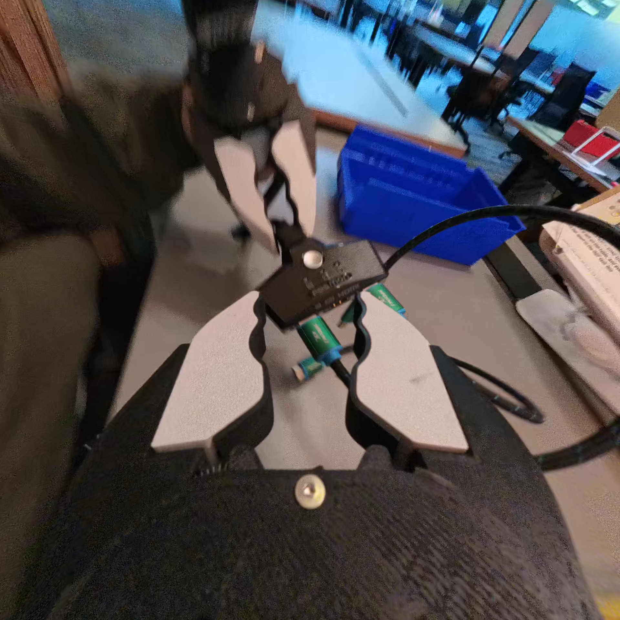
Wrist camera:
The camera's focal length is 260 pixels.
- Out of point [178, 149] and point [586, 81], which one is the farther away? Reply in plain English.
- That's point [586, 81].
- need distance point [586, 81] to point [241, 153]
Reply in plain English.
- They're about 463.5 cm apart.
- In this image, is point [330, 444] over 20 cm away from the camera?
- Yep
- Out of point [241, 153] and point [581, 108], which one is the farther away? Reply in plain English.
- Point [581, 108] is deeper.
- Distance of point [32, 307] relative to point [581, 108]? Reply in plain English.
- ~529.7 cm
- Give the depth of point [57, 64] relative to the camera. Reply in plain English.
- About 57.1 cm from the camera.
